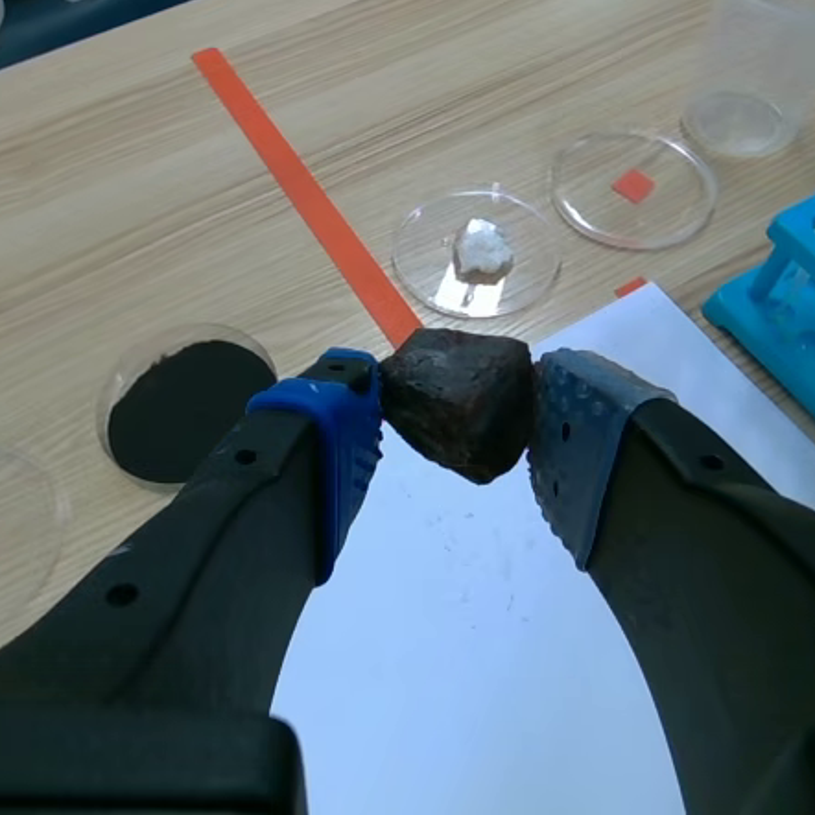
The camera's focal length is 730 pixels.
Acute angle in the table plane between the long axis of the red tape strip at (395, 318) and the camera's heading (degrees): 27
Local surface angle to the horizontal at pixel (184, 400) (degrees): 1
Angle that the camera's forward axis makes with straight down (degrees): 29
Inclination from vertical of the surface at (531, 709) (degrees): 90
